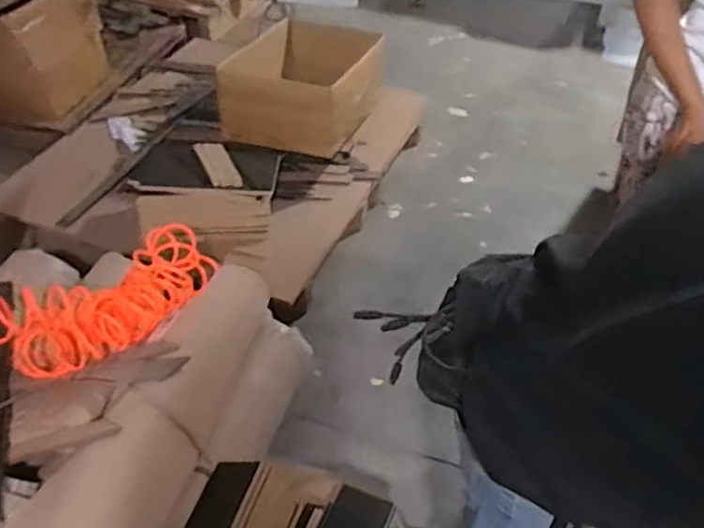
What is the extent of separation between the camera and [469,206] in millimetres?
2387

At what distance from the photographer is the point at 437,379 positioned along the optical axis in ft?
2.581

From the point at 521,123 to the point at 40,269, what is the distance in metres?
1.758

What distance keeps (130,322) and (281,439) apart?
508 millimetres

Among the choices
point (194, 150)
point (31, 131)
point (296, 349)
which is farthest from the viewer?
point (31, 131)

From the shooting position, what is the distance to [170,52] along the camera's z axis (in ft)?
9.113

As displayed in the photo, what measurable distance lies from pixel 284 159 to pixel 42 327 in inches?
34.33

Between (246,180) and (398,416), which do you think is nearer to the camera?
(398,416)

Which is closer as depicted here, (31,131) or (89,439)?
(89,439)

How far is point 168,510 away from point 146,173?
960 millimetres

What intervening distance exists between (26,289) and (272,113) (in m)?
0.867

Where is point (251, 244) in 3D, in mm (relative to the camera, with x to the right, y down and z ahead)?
(-270, -53, 1909)

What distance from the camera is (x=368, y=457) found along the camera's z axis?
5.346 feet

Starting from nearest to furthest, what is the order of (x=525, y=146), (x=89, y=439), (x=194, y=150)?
(x=89, y=439) → (x=194, y=150) → (x=525, y=146)

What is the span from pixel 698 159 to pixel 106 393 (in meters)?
1.168

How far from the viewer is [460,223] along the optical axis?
2.342 metres

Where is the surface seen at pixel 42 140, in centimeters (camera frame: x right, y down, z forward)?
(-93.2, -37.2, 218.2)

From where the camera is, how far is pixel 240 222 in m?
1.881

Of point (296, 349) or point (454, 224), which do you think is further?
point (454, 224)

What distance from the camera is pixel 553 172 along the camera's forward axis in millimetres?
2673

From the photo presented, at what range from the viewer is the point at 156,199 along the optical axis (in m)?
1.831

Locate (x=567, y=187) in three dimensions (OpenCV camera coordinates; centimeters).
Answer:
(85.8, -30.5, 269.5)

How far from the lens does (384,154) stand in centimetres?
226.2
